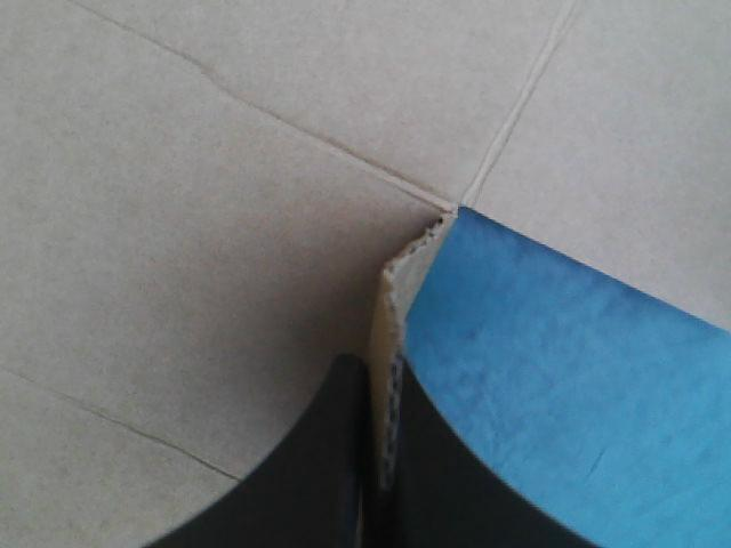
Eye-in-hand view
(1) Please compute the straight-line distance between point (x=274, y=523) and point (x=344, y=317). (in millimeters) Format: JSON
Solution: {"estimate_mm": 102}
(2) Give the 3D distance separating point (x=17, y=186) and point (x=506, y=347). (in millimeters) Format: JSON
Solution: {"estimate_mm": 146}
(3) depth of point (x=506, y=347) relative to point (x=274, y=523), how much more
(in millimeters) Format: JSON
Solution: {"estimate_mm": 103}
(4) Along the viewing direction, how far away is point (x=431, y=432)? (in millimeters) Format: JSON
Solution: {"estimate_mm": 88}
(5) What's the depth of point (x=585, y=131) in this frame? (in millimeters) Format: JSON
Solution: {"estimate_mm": 158}
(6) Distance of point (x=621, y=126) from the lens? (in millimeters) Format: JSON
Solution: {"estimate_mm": 157}
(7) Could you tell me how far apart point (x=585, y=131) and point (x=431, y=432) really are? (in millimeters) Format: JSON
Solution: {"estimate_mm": 106}
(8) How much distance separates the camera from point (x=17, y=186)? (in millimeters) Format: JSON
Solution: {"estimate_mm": 158}
